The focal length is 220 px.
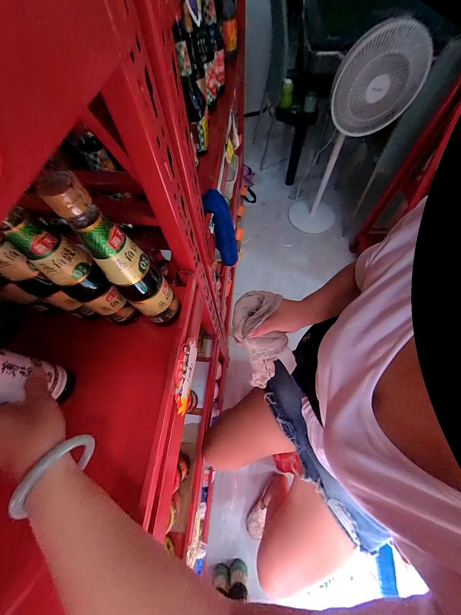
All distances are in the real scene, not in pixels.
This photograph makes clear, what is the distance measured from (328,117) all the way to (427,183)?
3.878 feet

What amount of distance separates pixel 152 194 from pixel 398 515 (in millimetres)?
391

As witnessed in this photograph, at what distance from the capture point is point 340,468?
0.236 meters

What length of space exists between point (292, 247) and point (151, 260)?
118.5 centimetres

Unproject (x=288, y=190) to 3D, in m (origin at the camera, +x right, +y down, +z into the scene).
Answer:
(0.517, -1.046, 1.948)

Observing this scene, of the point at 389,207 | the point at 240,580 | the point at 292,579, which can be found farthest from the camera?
the point at 389,207

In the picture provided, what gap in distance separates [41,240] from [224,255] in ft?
1.267

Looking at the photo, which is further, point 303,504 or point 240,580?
point 240,580

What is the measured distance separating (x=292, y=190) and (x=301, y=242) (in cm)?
67.4

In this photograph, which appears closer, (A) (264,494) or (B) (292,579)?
(B) (292,579)

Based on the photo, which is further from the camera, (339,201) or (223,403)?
(339,201)

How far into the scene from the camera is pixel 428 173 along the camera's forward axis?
91.4 cm

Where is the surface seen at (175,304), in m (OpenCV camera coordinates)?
(-0.091, -0.004, 0.362)

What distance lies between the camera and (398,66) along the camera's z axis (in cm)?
91.0

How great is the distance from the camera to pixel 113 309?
340 mm

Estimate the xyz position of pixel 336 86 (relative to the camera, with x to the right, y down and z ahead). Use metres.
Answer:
(0.460, -0.952, 0.940)

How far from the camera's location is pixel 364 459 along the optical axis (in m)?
0.211

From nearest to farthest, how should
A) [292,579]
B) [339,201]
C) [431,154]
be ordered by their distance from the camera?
1. [292,579]
2. [431,154]
3. [339,201]

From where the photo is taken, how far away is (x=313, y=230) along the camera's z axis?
166.2 centimetres

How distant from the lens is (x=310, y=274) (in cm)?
150.3

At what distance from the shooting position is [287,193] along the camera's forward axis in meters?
1.937

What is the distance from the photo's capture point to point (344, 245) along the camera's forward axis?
1643mm

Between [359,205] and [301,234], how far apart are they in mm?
399
